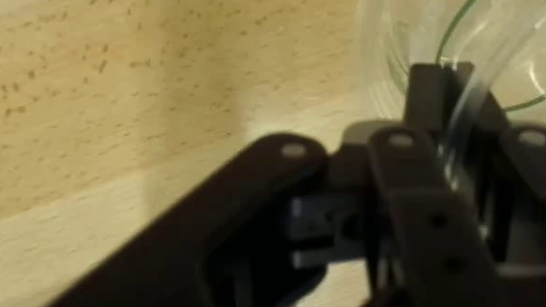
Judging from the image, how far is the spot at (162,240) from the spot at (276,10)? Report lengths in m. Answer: approx 0.189 metres
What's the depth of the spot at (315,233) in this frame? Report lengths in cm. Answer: Around 12.1 centimetres.
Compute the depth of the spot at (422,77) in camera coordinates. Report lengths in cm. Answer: 15.6 centimetres from the camera.
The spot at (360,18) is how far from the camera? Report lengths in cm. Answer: Close to 27.7 centimetres.
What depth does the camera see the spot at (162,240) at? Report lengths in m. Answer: I'd estimate 0.101 metres.
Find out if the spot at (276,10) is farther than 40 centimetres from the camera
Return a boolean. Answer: False
